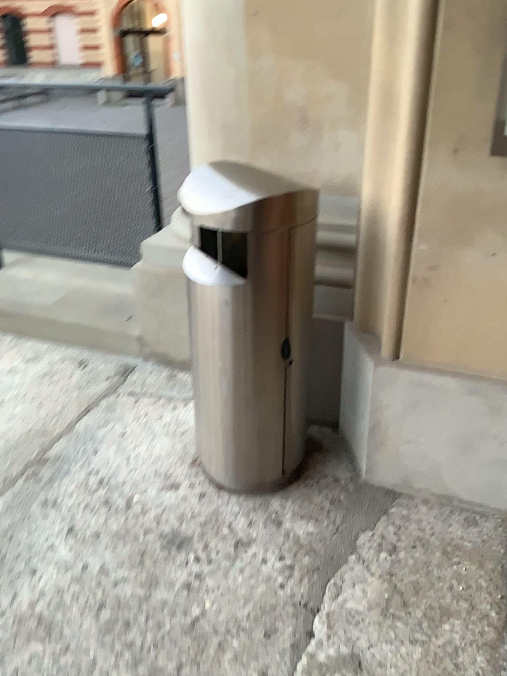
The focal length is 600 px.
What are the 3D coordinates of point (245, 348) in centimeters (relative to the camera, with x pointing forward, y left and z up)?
(177, 2, -3)

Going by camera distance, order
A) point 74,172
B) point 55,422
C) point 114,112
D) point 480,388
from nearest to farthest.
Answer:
point 480,388
point 55,422
point 114,112
point 74,172

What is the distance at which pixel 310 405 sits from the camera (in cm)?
230

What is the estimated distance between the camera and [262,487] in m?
2.06

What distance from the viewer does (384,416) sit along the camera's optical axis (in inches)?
77.2

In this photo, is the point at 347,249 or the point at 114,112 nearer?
the point at 347,249

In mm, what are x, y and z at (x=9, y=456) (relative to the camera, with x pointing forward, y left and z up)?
(2241, 902, -438)

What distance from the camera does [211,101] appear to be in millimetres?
2317

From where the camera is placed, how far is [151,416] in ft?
8.03

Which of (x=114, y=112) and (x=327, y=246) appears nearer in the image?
(x=327, y=246)

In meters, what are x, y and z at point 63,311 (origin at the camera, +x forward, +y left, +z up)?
(3.00, 0.95, 0.13)

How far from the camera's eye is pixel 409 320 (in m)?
1.80

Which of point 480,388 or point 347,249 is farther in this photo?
point 347,249

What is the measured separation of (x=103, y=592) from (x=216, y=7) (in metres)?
1.97

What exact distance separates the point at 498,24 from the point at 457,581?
1.46 meters

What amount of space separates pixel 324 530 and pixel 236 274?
853mm

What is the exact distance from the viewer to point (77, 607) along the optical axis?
1.69 m

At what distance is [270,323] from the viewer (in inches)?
68.3

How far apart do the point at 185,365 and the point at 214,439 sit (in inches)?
31.5

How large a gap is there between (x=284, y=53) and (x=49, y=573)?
1760mm

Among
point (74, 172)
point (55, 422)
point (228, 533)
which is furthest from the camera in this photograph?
point (74, 172)

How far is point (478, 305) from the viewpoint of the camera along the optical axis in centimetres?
169

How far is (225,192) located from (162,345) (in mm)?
1271
